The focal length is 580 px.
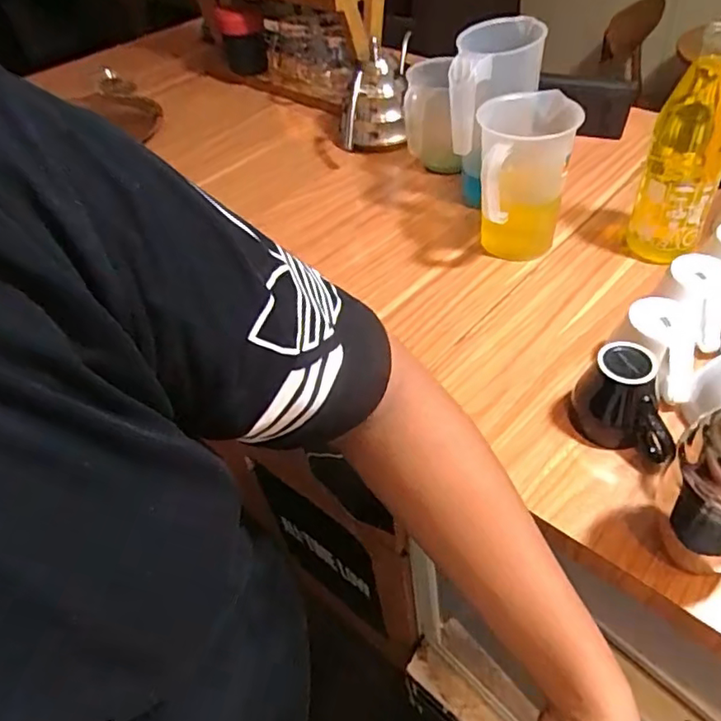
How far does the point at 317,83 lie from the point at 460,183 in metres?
0.46

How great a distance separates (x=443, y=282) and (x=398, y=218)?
0.564 ft

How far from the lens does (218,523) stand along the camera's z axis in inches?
11.59

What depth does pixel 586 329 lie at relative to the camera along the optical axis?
633 millimetres

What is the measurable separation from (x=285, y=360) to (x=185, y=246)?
0.08 m

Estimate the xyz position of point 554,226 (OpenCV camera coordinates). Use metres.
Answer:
(0.252, -0.173, 0.736)

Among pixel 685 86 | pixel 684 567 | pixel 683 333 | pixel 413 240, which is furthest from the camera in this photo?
pixel 413 240

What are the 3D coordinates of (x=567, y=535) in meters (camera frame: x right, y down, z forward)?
(0.173, 0.146, 0.474)

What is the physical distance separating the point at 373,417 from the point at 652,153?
1.770ft

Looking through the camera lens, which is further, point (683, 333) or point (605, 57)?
point (605, 57)

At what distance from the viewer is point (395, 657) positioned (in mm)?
1227

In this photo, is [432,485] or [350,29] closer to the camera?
[432,485]

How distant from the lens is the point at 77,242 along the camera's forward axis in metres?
0.21

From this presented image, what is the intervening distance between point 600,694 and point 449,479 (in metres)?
0.15

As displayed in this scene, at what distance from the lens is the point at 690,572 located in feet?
1.43

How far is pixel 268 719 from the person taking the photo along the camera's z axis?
362mm

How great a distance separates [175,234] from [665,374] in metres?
0.48

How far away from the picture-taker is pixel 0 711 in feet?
0.60

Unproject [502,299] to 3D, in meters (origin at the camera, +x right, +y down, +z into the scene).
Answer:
(0.170, -0.073, 0.680)

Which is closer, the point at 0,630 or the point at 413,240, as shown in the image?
the point at 0,630

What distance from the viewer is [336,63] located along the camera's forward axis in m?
1.16

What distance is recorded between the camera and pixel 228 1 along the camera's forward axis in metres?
1.17

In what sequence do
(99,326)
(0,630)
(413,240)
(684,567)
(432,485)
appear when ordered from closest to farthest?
(0,630)
(99,326)
(432,485)
(684,567)
(413,240)
